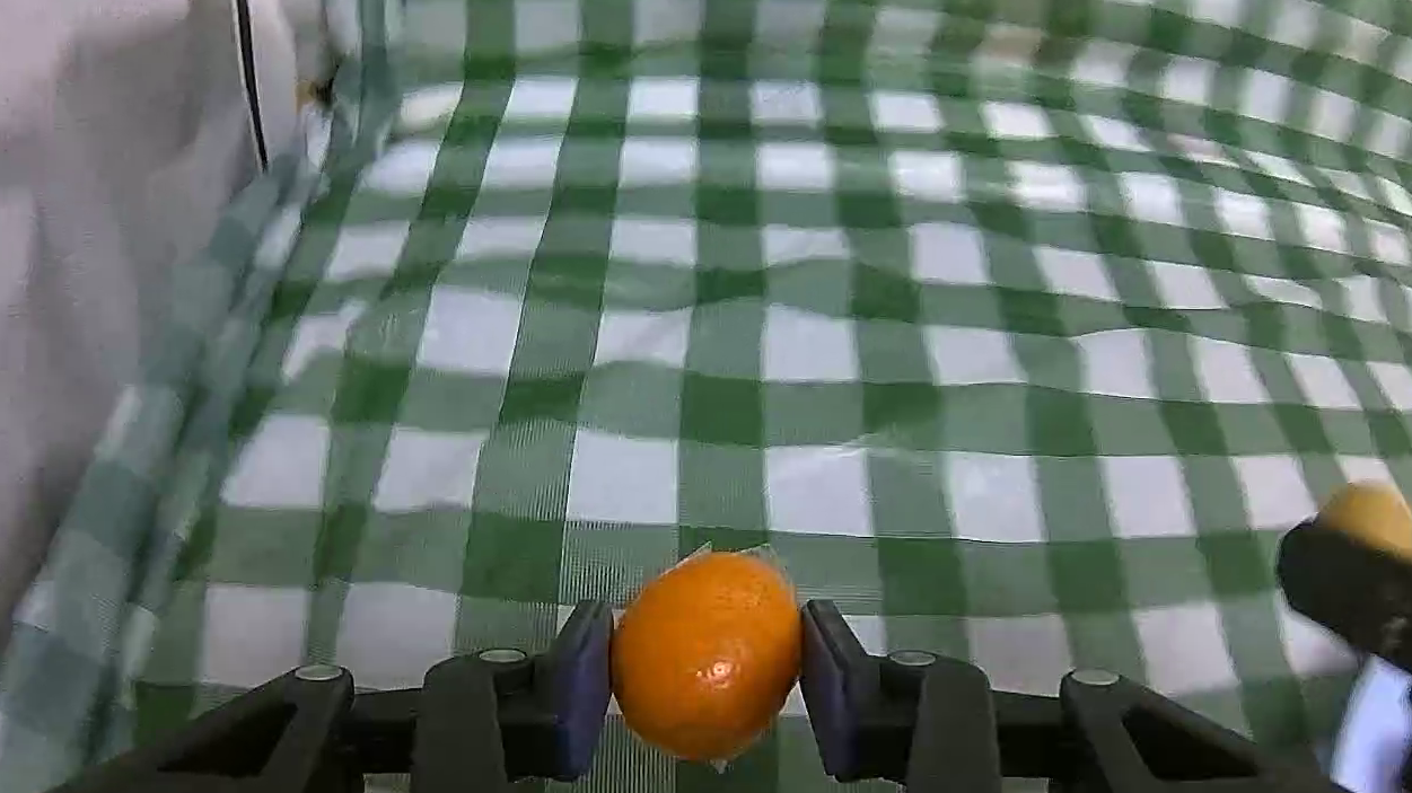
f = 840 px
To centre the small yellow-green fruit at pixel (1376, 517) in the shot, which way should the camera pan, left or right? right
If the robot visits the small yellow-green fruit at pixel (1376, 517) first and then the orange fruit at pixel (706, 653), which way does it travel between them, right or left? left
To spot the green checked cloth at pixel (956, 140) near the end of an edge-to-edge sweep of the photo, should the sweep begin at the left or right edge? left
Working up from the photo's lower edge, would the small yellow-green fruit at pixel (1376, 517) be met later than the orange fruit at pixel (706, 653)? yes
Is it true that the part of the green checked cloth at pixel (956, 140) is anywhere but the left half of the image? yes
